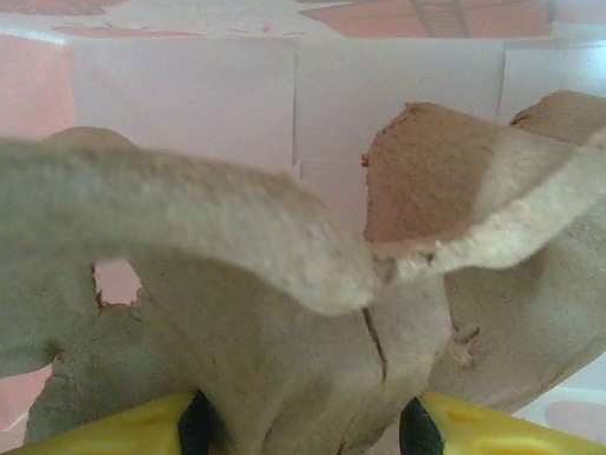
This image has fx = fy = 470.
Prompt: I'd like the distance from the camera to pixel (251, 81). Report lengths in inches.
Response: The camera is 5.8 inches from pixel (251, 81).

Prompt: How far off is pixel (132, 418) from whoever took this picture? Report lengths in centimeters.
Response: It's roughly 7.6 centimeters from the lens.

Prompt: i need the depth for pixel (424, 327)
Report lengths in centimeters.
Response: Roughly 8.3 centimeters from the viewpoint.

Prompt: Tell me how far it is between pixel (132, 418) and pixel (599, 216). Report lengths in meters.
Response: Roughly 0.100 meters.

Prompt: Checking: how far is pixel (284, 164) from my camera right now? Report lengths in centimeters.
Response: Around 15.2 centimeters.

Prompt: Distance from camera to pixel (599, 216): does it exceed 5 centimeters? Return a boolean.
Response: true

